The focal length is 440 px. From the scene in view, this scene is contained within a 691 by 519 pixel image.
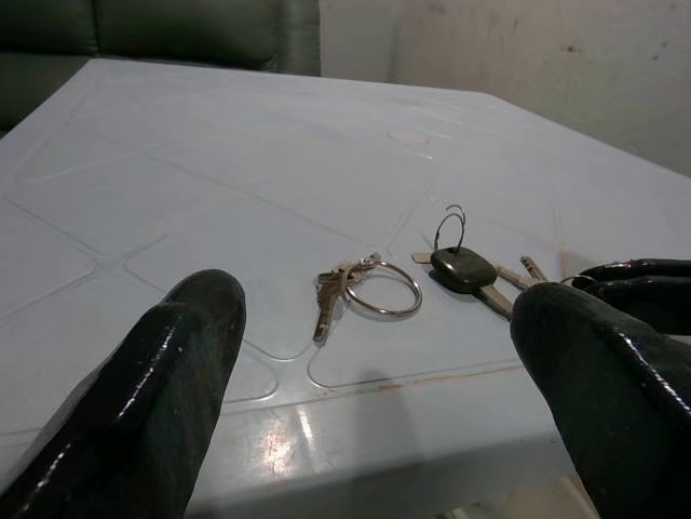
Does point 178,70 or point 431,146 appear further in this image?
point 178,70

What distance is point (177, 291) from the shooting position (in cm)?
8.5

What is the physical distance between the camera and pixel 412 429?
149 millimetres

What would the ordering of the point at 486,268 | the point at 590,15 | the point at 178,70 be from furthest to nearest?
the point at 590,15
the point at 178,70
the point at 486,268

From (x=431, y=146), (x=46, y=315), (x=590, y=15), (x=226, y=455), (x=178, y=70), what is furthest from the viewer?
(x=590, y=15)

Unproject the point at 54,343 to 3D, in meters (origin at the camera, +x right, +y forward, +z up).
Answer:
(-0.108, 0.158, -0.031)

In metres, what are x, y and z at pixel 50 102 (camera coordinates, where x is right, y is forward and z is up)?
(-0.307, 0.444, 0.159)

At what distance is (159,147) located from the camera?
36.4cm

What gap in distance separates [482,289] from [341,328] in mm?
82

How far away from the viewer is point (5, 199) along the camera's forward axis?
0.25 meters

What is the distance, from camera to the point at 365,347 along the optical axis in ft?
0.60

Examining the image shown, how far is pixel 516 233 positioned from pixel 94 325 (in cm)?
25.9

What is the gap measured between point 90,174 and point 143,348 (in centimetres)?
28.3

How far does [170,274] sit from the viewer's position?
207mm

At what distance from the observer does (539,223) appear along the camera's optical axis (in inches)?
12.84

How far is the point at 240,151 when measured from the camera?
0.38m

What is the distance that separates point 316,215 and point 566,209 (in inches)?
8.48

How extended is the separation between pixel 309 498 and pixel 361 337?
72 mm

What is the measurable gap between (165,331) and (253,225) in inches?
7.78

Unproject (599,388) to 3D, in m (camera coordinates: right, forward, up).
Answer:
(0.042, 0.073, -0.022)

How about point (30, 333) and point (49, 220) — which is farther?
point (49, 220)

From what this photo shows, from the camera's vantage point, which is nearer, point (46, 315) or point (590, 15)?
point (46, 315)

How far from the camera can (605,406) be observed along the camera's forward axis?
7.2 centimetres
